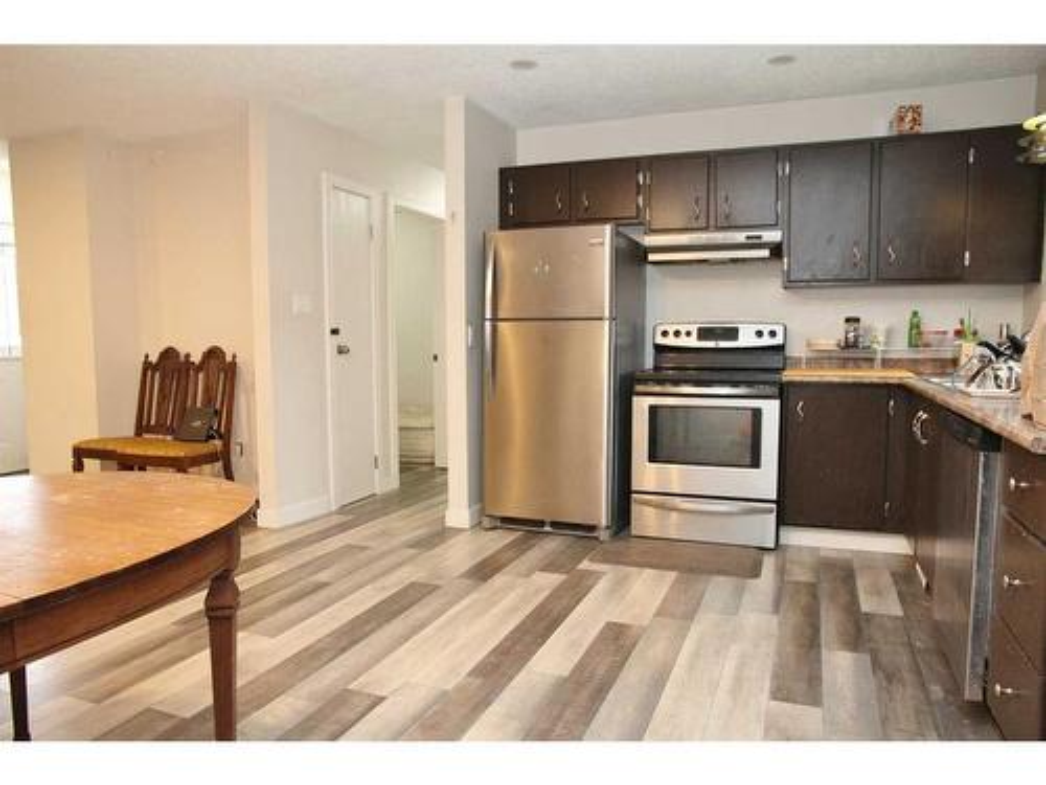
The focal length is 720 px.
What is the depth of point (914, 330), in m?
3.85
